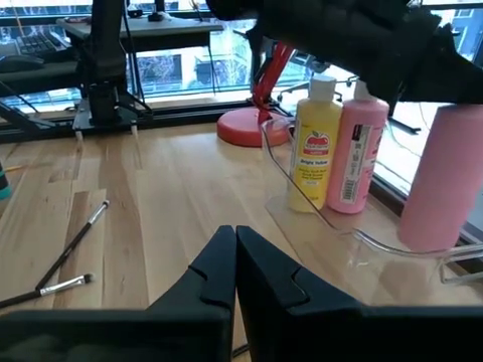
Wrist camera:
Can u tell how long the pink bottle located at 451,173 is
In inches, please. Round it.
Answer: Maybe 5 inches.
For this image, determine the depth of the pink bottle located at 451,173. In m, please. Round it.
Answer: That's 0.27 meters.
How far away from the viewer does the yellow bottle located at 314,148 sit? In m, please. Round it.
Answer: Maybe 0.37 meters.
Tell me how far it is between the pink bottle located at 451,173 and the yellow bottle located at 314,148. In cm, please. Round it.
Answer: I get 14 centimeters.
